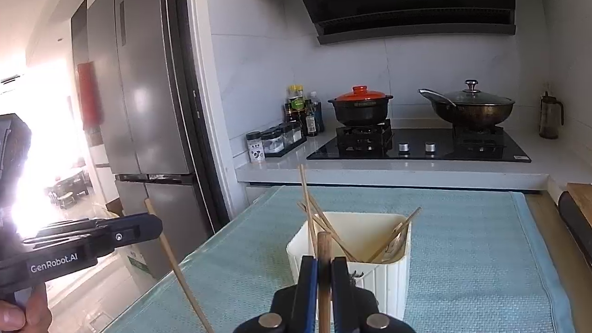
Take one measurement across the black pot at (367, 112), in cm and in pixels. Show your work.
Real span ≈ 19.7 cm
Edges: (335, 113), (387, 109)
Apparent span = √((387 − 335)² + (113 − 109)²) = 52 px
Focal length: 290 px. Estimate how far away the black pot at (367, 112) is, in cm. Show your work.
Depth = focal length × real span / apparent span = 290 × 19.7 / 52 = 109.9 cm
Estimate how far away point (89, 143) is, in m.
1.98
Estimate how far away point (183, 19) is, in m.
0.76
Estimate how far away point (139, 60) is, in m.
0.94
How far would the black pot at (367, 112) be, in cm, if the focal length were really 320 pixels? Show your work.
Depth = focal length × real span / apparent span = 320 × 19.7 / 52 = 121.2 cm
